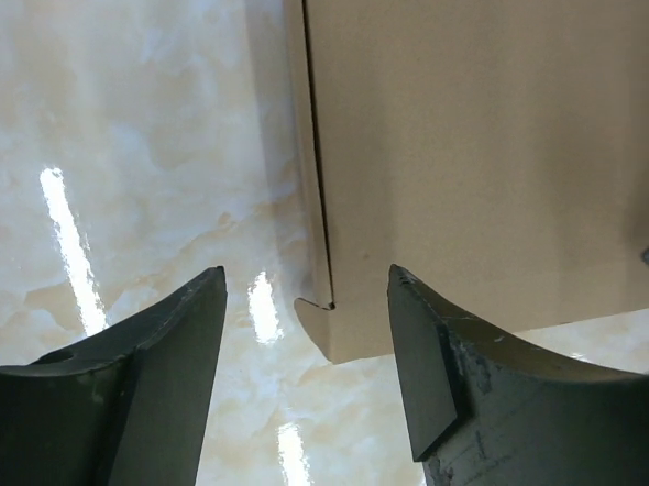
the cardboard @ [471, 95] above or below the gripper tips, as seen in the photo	Above.
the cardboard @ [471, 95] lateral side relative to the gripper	Right.
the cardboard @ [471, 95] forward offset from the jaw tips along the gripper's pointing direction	3 inches.
